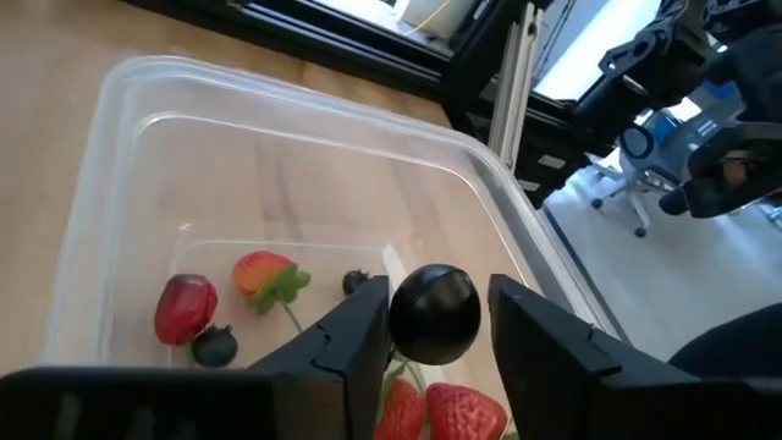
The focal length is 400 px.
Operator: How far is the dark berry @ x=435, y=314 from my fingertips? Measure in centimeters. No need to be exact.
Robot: 1 cm
